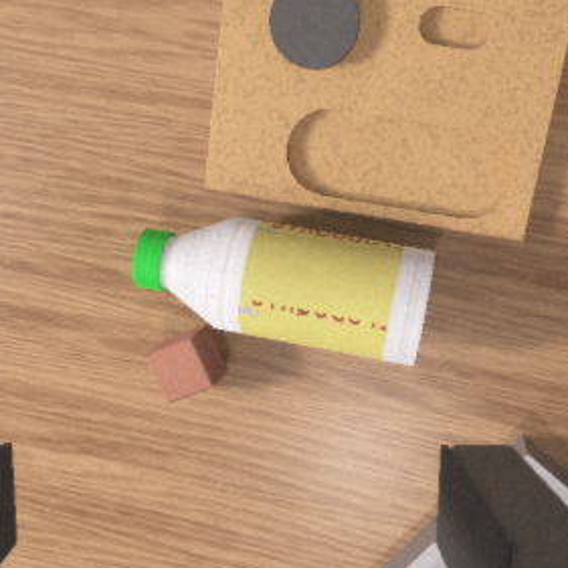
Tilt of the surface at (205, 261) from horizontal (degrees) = 34
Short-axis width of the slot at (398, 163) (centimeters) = 4.2
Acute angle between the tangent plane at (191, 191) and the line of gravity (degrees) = 90
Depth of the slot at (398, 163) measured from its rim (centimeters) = 0.6
